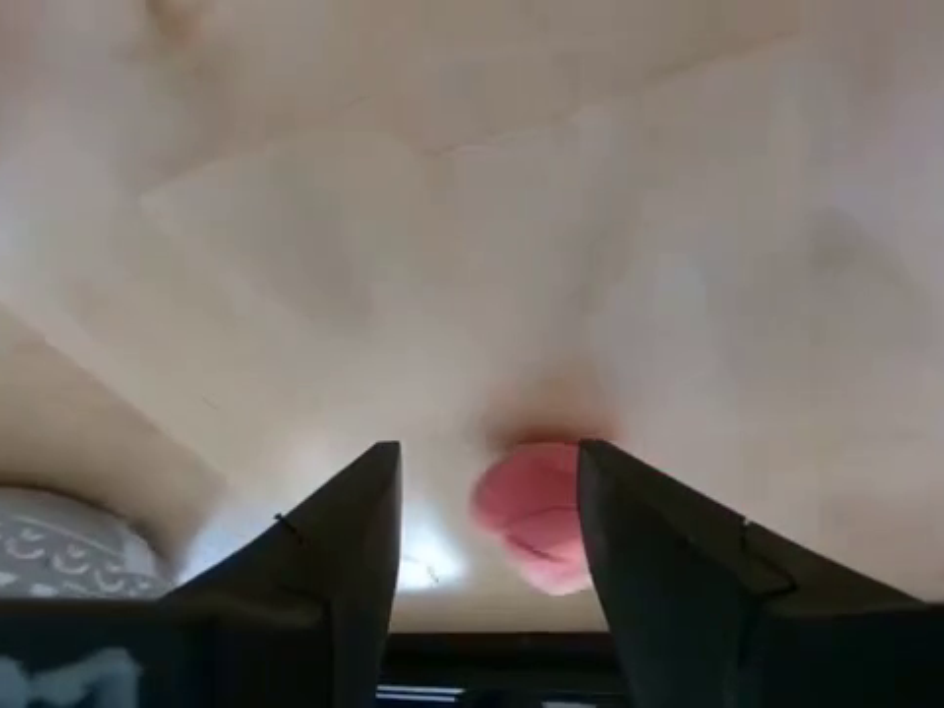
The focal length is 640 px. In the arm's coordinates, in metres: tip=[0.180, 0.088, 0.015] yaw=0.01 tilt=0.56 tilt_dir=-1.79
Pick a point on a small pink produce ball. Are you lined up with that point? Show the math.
Small pink produce ball: pixel (526, 512)
Where the gripper would land: (497, 360)
Gap right in the picture ≈ 0.009 m
Gap up in the picture ≈ -0.020 m
Picture right, in the arm's axes = (cos(yaw), sin(yaw)) = (cos(0.01), sin(0.01)) = (1.000, 0.010)
Picture up, in the arm's axes = (-sin(yaw), cos(yaw)) = (-0.010, 1.000)
Move = gap right × picture right + gap up × picture up = 0.009 × (1.000, 0.010) + (-0.020) × (-0.010, 1.000) = (0.009, -0.020) m
Target = tip + move = (0.180, 0.088) + (0.009, -0.020) = (0.189, 0.068) m
Distance to move = √(0.009² + (-0.020)²) = 0.022 m
Lined up (within 0.02 m)? 0.022 ≥ 0.02, so no
